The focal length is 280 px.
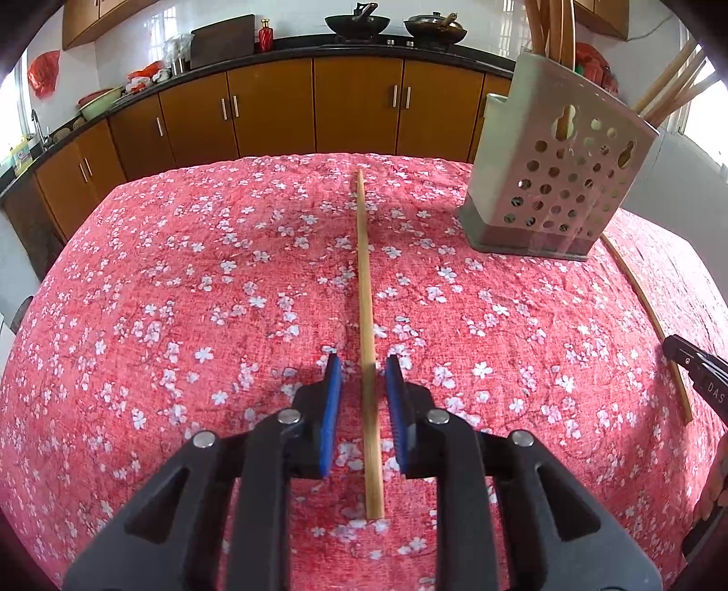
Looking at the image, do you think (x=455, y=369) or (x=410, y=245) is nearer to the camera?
(x=455, y=369)

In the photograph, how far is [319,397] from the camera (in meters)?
0.087

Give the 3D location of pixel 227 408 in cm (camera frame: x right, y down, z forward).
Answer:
(-6.3, 5.2, 11.2)

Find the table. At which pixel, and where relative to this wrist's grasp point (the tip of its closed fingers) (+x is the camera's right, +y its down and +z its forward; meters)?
(136, 318), offset (-0.148, -0.021, 0.007)

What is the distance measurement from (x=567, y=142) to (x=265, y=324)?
0.672 feet

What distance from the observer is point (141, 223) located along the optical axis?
0.201 meters

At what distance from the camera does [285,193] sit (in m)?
0.224

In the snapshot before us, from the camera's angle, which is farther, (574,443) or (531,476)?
(574,443)

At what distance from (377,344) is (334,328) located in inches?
0.93

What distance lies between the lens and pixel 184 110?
34.24 inches

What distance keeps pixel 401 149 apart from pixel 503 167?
1.217 metres

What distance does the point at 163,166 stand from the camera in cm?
106.9

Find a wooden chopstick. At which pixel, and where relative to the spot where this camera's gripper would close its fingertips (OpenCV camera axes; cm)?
(366, 291), offset (0.2, -3.8, 2.5)

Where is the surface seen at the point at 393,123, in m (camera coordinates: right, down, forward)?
(0.138, -0.775, 1.077)

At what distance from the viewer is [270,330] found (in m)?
0.140

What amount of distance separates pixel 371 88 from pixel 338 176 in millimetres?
1035

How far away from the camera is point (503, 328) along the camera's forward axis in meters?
0.146

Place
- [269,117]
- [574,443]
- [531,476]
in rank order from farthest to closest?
[269,117] → [574,443] → [531,476]

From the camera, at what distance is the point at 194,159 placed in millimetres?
1085

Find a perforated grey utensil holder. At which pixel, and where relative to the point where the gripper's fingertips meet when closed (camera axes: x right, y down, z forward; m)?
[559, 172], offset (0.125, -0.113, 0.001)
